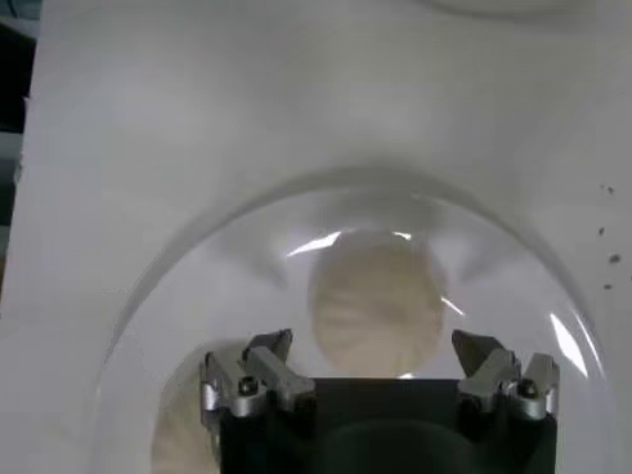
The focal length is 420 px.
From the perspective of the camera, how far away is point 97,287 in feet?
0.914

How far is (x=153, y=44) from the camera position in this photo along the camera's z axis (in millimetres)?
295

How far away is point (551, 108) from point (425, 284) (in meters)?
0.160

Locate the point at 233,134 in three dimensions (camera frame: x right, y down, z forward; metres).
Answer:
(-0.055, -0.069, 0.289)

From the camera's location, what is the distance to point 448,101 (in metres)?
0.291

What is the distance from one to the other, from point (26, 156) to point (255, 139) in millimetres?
146

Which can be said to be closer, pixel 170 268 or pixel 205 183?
pixel 170 268

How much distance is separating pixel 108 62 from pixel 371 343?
0.838 feet

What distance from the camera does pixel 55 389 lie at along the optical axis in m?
0.272

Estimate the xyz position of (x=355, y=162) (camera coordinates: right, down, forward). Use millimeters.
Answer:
(28, -50, 287)

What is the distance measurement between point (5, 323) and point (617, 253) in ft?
1.338

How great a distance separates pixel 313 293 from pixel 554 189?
185mm

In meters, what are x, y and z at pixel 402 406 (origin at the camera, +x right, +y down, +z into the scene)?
(0.031, 0.061, 0.149)

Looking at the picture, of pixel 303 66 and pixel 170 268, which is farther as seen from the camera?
pixel 303 66

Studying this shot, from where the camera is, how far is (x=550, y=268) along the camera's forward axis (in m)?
0.280

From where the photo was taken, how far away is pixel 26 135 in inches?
11.38

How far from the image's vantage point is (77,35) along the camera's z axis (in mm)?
296

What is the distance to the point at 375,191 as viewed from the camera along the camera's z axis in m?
0.261

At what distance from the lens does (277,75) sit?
0.293 meters

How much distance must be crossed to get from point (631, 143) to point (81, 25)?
39.5 cm

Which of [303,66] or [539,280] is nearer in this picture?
[539,280]
